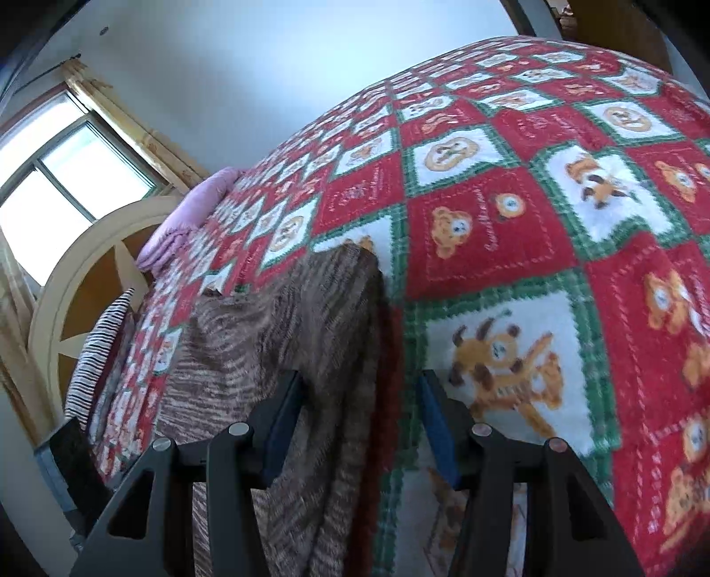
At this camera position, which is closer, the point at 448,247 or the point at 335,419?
the point at 335,419

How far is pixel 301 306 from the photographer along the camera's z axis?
136 mm

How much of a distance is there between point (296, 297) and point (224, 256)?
1.173 ft

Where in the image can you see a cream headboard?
(88, 275)

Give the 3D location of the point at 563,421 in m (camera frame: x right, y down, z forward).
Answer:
(0.071, 0.040, 0.067)

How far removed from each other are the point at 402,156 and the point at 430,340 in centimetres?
19.3

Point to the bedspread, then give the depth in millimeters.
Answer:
[532, 266], 108 millimeters

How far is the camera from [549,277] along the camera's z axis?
0.328 feet

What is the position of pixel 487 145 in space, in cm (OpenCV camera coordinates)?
(10.3, -12.5, 16.9)

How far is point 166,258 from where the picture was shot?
948mm

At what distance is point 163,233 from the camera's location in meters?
0.887

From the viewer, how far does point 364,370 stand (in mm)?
114

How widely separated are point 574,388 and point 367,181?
231 mm

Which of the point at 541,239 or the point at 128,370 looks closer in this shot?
the point at 541,239

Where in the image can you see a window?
[57,177]

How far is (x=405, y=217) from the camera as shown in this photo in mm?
178

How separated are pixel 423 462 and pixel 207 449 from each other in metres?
0.077

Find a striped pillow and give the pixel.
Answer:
[98,345]

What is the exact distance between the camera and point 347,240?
200mm

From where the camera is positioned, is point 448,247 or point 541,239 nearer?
point 541,239

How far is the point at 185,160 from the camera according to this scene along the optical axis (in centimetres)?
131.4
